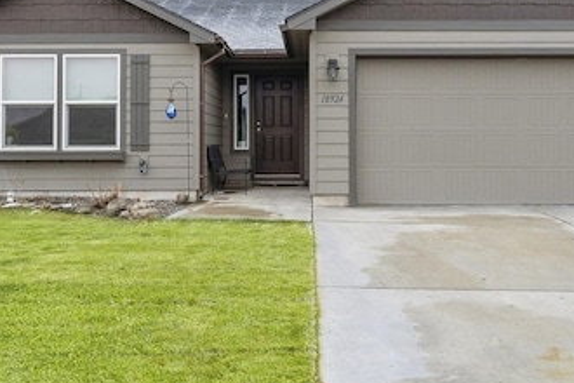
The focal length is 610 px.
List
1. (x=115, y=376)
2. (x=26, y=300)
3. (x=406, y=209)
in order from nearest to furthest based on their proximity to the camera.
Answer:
(x=115, y=376) → (x=26, y=300) → (x=406, y=209)

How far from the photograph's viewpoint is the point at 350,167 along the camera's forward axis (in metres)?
8.93

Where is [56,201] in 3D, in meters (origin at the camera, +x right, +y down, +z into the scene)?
(-3.50, 0.12, 9.65)

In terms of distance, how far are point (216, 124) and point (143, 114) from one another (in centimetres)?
199

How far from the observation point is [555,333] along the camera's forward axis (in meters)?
3.57

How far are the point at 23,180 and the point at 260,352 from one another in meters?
7.76

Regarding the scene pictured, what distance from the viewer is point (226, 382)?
286cm

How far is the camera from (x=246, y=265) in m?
5.15

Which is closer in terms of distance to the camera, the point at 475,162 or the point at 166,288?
the point at 166,288

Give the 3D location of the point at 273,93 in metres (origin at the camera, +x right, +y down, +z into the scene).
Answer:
(-0.25, -1.97, 12.07)

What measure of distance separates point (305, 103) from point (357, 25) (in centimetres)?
332

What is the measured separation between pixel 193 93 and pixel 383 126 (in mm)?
2997

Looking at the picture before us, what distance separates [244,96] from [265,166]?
4.77ft

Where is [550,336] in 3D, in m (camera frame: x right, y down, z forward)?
(1.53, 0.84, 3.52)

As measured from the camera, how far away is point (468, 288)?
453cm

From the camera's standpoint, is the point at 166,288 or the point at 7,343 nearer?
the point at 7,343

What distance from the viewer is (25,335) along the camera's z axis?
11.6ft

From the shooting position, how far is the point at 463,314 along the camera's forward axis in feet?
12.9

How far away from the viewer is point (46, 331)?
3.60m

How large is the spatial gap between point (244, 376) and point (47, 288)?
7.20ft

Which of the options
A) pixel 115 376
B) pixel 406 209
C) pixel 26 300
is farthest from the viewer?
pixel 406 209

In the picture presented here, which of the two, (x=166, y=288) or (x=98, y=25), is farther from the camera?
(x=98, y=25)

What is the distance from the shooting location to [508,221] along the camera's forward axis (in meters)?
7.37
